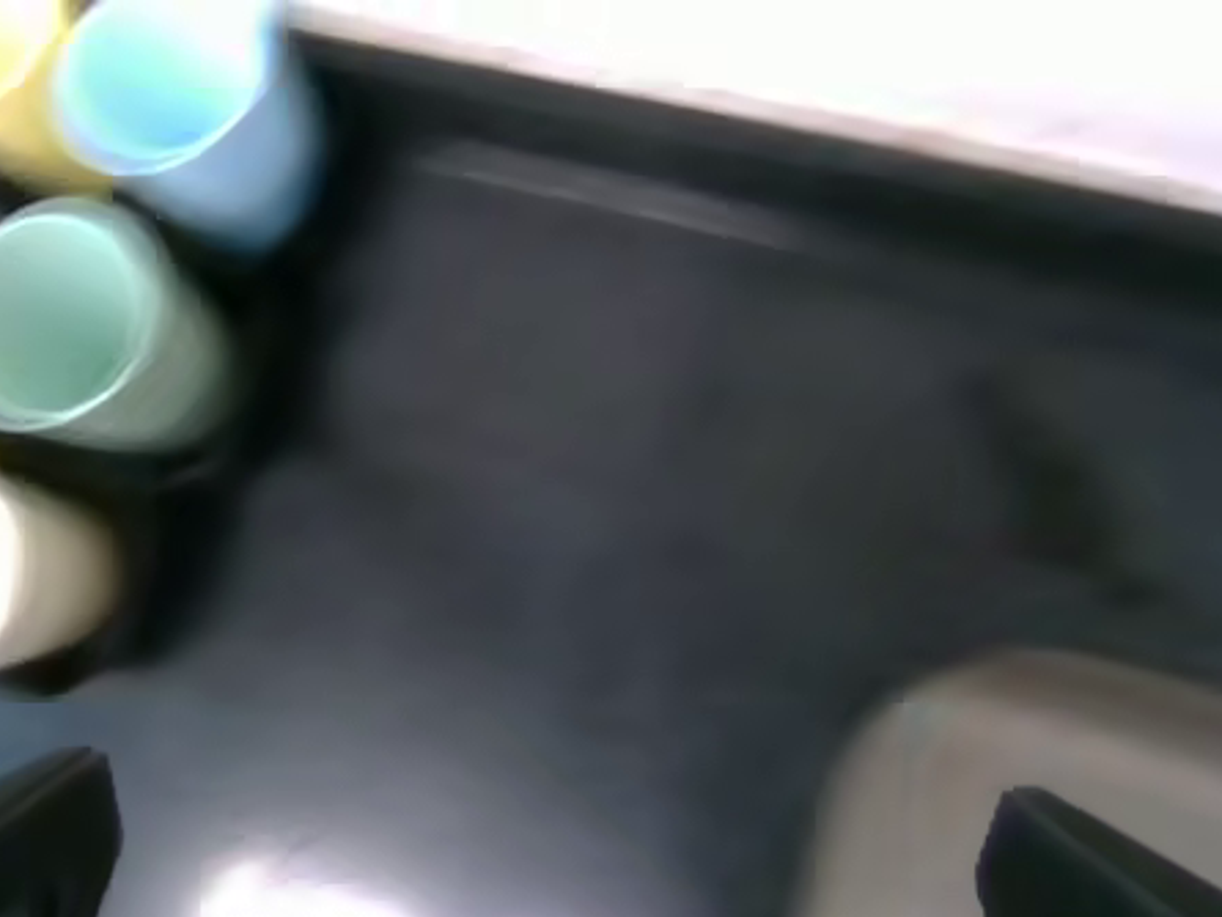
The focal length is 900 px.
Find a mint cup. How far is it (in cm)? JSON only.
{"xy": [86, 358], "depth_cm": 32.2}
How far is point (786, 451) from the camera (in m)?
0.34
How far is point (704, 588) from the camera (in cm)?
33.3
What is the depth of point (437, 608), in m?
0.34
